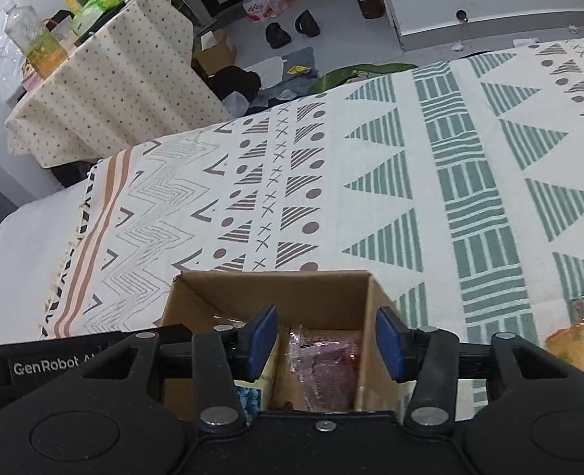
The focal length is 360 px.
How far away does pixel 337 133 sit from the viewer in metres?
0.441

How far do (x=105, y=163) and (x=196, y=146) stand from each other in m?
0.237

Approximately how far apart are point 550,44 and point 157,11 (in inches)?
33.14

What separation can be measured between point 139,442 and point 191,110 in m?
0.892

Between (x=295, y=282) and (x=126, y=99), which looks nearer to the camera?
(x=295, y=282)

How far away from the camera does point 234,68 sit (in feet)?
4.839

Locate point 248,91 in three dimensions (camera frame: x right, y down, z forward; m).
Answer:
(-0.201, -0.639, 1.478)

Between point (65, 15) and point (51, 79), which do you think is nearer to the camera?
point (51, 79)

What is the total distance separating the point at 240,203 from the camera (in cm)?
45.8

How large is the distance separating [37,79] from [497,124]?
3.444 ft

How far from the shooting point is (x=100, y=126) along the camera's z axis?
709 millimetres

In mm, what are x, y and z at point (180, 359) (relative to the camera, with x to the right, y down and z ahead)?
(-30, 32, 89)

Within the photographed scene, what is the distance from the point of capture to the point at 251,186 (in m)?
0.471

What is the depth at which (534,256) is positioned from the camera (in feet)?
0.805

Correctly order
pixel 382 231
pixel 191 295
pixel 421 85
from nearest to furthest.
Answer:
pixel 191 295 → pixel 382 231 → pixel 421 85

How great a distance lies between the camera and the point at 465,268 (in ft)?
0.903

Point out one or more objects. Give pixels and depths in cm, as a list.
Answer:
- purple-pink filling (329,361): 24.0 cm

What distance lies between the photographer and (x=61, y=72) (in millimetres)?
599
